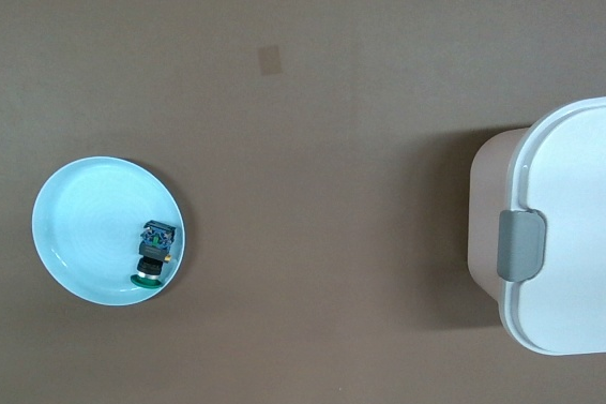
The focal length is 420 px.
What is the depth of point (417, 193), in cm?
50.5
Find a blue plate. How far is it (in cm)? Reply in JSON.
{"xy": [93, 208], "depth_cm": 50.9}
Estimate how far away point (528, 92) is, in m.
0.47
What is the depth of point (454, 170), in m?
0.50
